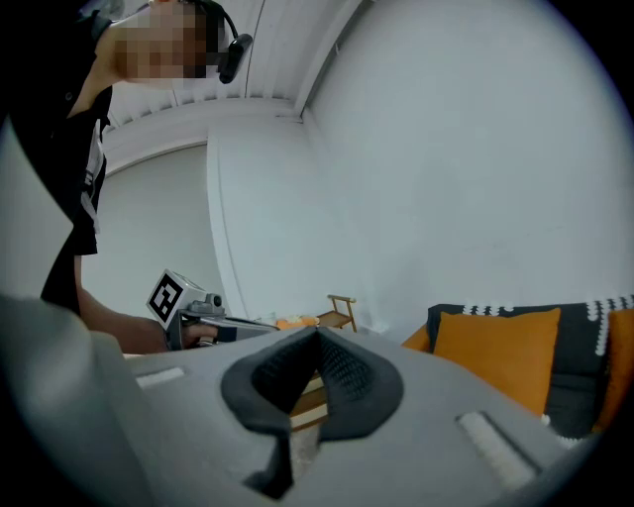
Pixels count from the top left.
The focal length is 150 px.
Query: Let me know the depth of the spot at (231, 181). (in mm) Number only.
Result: 1087
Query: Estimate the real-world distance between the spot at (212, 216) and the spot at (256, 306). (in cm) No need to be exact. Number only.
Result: 76
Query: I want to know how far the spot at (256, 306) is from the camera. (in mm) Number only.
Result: 1017
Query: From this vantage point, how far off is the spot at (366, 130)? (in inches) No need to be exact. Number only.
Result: 35
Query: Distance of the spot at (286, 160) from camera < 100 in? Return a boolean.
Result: true
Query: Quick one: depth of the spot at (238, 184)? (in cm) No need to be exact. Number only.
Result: 110
